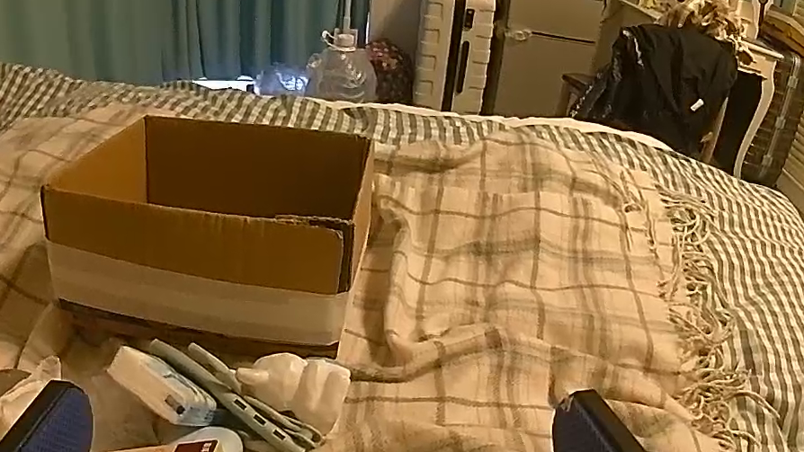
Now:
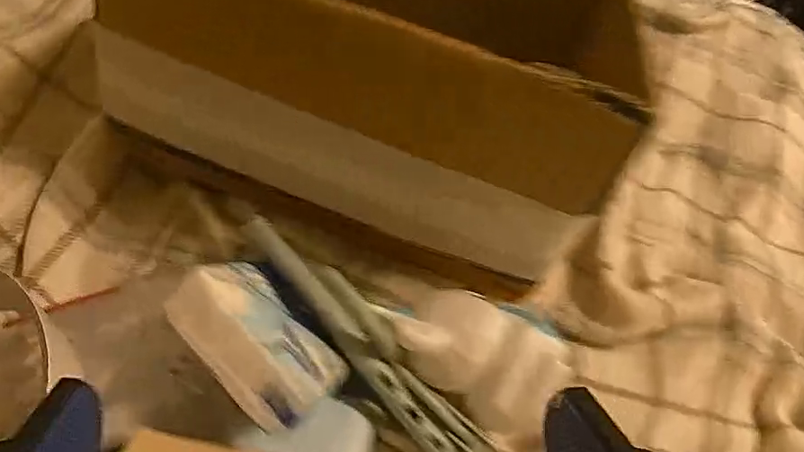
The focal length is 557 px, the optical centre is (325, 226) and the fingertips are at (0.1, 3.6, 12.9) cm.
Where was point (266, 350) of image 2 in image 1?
[163, 379]
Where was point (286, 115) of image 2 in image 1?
[161, 277]
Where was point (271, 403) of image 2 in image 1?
[170, 405]
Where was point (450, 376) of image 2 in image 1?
[278, 397]
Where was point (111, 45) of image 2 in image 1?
[57, 252]
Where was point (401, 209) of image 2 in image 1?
[236, 318]
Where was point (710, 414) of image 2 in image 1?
[494, 403]
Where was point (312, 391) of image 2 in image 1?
[193, 399]
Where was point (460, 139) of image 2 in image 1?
[254, 267]
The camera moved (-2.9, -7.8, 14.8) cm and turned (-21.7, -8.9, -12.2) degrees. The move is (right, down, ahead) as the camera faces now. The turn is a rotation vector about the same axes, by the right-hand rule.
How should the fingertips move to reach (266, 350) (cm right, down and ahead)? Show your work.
Same point in image 1: (163, 379)
Lens distortion: small
Without the rotation = (163, 379) rotated by (21.7, 8.9, 12.2) degrees = (251, 137)
Disparity in y = 137 − 350 = -213 px
Pixels from centre = 137 − 226 = -89 px
Depth = (focal length × move down − pixels from centre × move ahead) ÷ disparity = (557 × (-7.8) − (-89) × 14.8) ÷ (-213) = (-4344.6 − (-1317.2)) ÷ (-213) = -3027.4 ÷ (-213) = 14.2 cm
Right of the camera = (x − centre x) × depth ÷ focal length = (266 − 325) × 14.2 ÷ 557 = -1.5 cm
Down from the camera = (y − centre y) × depth ÷ focal length = (350 − 226) × 14.2 ÷ 557 = 3.2 cm
From the fingertips = (right, down, depth) − fingertips = (-1.5, 3.2, 14.2) − (0.1, 3.6, 12.9) = (-1.6, -0.4, 1.3) cm
Between the fingers? maybe
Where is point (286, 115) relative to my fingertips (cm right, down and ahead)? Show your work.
Same point in image 1: (161, 277)
Lens distortion: small
Without the rotation = (161, 277) rotated by (21.7, 8.9, 12.2) degrees = (262, 37)
Disparity in y = 37 − 115 = -78 px
Pixels from centre = 37 − 226 = -189 px
Depth = (focal length × move down − pixels from centre × move ahead) ÷ disparity = (557 × (-7.8) − (-189) × 14.8) ÷ (-78) = (-4344.6 − (-2797.2)) ÷ (-78) = -1547.4 ÷ (-78) = 19.8 cm
Right of the camera = (x − centre x) × depth ÷ focal length = (286 − 325) × 19.8 ÷ 557 = -1.4 cm
Down from the camera = (y − centre y) × depth ÷ focal length = (115 − 226) × 19.8 ÷ 557 = -3.9 cm
From the fingertips = (right, down, depth) − fingertips = (-1.4, -3.9, 19.8) − (0.1, 3.6, 12.9) = (-1.5, -7.5, 6.9) cm
Between the fingers? no
